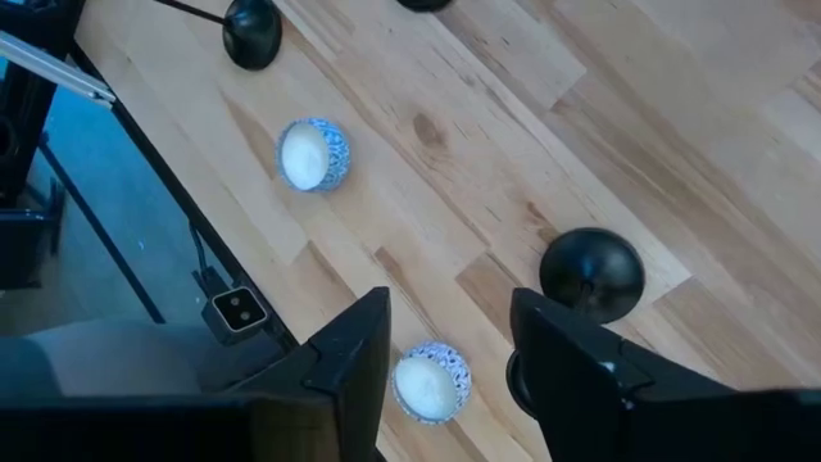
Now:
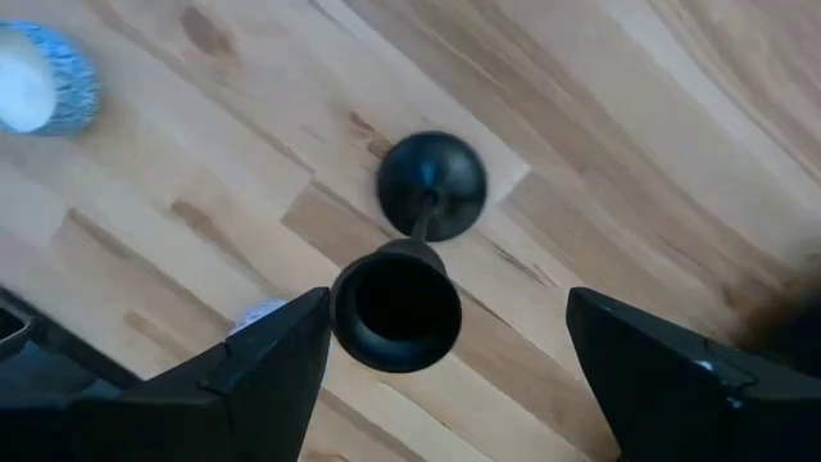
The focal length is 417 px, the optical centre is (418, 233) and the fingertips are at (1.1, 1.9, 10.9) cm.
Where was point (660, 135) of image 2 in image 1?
out of view
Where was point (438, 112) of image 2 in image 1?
[605, 213]
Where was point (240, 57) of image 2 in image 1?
[449, 150]
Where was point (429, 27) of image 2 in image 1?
[608, 144]
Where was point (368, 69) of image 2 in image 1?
[549, 171]
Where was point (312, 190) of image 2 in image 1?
[485, 259]
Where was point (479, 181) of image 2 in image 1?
[636, 278]
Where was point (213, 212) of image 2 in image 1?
[404, 262]
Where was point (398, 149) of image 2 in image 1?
[564, 238]
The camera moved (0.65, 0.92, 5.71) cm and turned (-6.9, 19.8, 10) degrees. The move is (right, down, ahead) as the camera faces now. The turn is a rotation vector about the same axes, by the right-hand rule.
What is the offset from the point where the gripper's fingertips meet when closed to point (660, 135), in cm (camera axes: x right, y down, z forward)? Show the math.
Same point in image 1: out of view, so can't triangulate
Estimated depth ≈ 24.8 cm
Right of the camera = (x − centre x) × depth / focal length = (660 − 418) × 24.8 / 417 = 14.4 cm
Down from the camera = (y − centre y) × depth / focal length = (135 − 233) × 24.8 / 417 = -5.8 cm
From the fingertips = (right, down, depth) − fingertips = (14.4, -5.8, 24.8) − (1.1, 1.9, 10.9) = (13.3, -7.7, 13.9) cm
Would the fingertips close on that exact spot? no
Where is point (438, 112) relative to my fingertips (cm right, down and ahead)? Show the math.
Same point in image 1: (605, 213)
Lens distortion: small
With the camera's turn undone = (605, 213) rotated by (6.9, -19.8, -10) degrees = (442, 148)
Disparity in y = 148 − 112 = 36 px
Pixels from centre = 148 − 233 = -85 px
Depth = (focal length × move down − pixels from centre × move ahead) / disparity = (417 × 0.92 − (-85) × 5.71) / 36 = (383.64 − (-485.35)) / 36 = 868.99 / 36 = 24.1 cm
Right of the camera = (x − centre x) × depth / focal length = (438 − 418) × 24.1 / 417 = 1.2 cm
Down from the camera = (y − centre y) × depth / focal length = (112 − 233) × 24.1 / 417 = -7.0 cm
From the fingertips = (right, down, depth) − fingertips = (1.2, -7.0, 24.1) − (1.1, 1.9, 10.9) = (0.1, -8.9, 13.2) cm
Would the fingertips close on that exact spot? no
